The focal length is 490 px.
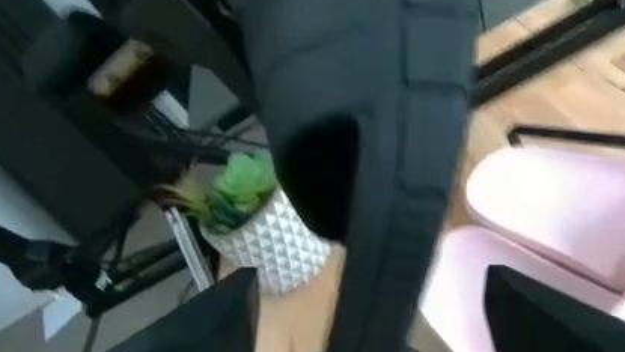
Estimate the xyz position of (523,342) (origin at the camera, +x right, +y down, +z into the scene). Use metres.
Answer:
(0.038, 0.030, 0.086)

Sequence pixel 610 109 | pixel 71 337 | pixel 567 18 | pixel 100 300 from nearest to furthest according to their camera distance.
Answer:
pixel 610 109 → pixel 567 18 → pixel 100 300 → pixel 71 337

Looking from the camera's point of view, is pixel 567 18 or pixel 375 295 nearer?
pixel 375 295

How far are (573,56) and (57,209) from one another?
3097 mm

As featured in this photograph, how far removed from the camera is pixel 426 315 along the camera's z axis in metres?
0.293

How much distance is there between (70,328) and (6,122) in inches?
49.72

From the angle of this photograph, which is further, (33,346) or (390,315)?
(33,346)

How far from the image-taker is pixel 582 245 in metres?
0.277

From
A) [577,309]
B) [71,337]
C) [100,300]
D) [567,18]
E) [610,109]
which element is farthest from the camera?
[71,337]

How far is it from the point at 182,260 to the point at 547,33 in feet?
2.300

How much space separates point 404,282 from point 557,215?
0.247 metres

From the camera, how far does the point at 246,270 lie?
0.340 ft

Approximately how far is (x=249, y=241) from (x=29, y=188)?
114.38 inches

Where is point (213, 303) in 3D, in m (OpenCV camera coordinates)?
(-0.017, 0.022, 0.084)

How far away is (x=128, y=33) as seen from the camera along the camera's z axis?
198 mm

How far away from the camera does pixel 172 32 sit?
198mm

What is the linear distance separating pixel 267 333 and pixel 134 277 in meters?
0.377

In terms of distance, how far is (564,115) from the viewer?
61.8 cm

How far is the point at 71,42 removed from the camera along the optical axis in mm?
199

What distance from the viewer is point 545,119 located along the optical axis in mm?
633

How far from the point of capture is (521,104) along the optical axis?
26.75 inches

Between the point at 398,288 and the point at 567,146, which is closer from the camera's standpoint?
the point at 398,288

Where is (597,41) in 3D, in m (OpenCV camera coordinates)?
(0.406, -0.192, 0.687)
